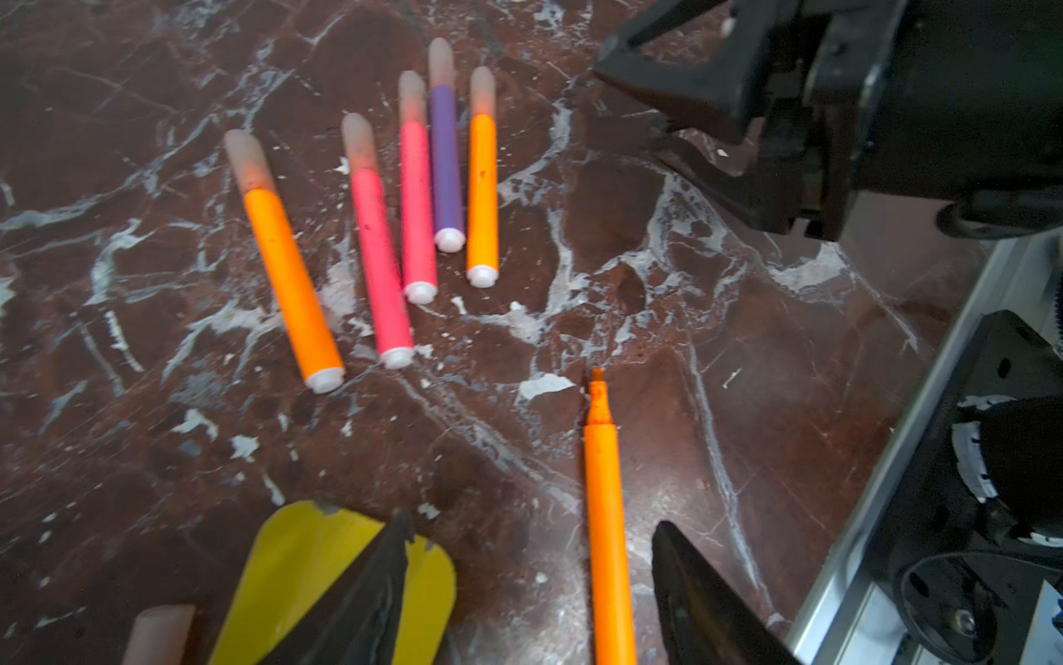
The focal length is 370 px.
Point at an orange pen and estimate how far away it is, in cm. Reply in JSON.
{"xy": [319, 361], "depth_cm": 16.1}
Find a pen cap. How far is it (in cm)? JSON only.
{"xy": [245, 153], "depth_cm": 18.7}
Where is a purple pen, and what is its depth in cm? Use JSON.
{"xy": [440, 56], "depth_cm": 23.1}
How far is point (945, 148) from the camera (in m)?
0.105
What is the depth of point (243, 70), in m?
0.218
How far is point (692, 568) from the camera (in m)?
0.078
